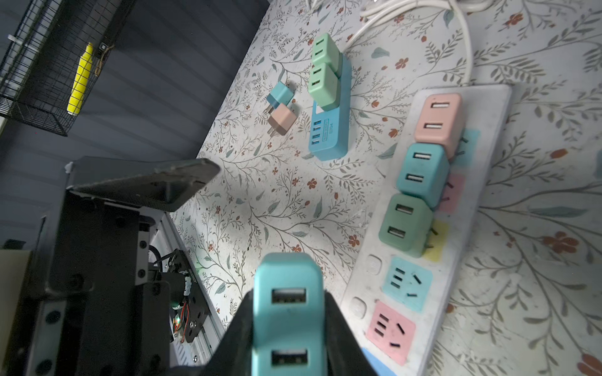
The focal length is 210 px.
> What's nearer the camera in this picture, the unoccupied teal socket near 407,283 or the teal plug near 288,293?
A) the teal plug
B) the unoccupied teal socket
A
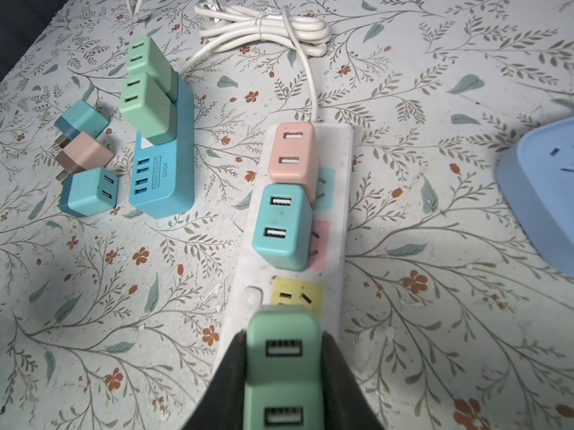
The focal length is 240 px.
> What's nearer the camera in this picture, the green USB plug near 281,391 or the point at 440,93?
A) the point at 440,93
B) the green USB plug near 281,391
B
